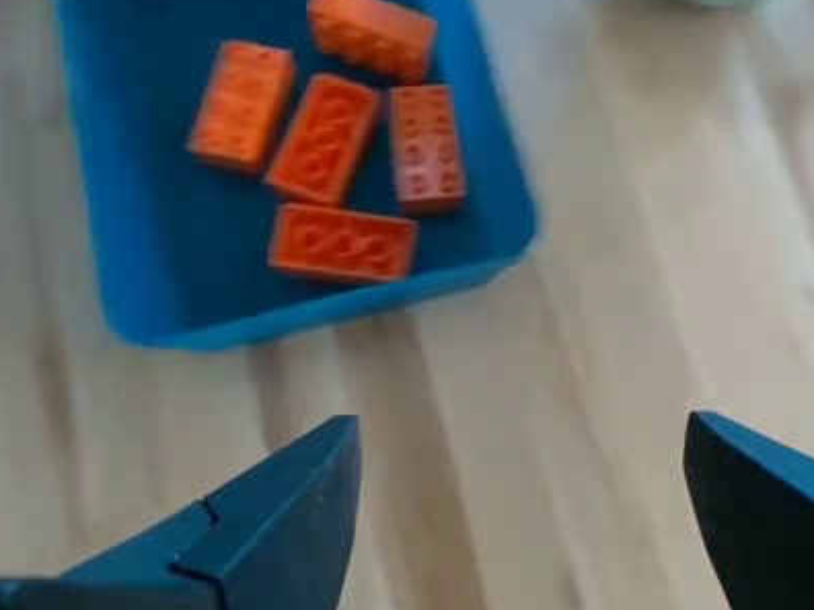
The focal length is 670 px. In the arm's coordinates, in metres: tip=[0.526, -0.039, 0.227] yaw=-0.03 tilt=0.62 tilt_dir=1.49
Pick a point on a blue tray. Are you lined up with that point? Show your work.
Blue tray: pixel (151, 7)
Spot straight below the gripper: (471, 481)
Offset right in the picture ≈ -0.182 m
Offset up in the picture ≈ 0.261 m
Picture right, in the arm's axes = (cos(yaw), sin(yaw)) = (cos(-0.03), sin(-0.03)) = (1.000, -0.030)
Picture up, in the arm's axes = (-sin(yaw), cos(yaw)) = (0.030, 1.000)
Move = offset right × picture right + offset up × picture up = -0.182 × (1.000, -0.030) + 0.261 × (0.030, 1.000) = (-0.174, 0.266) m
New position = tip + move = (0.526, -0.039) + (-0.174, 0.266) = (0.352, 0.227) m
Length of the move = √((-0.174)² + 0.266²) = 0.318 m
Lined up (within 0.02 m)? 0.318 ≥ 0.02, so no
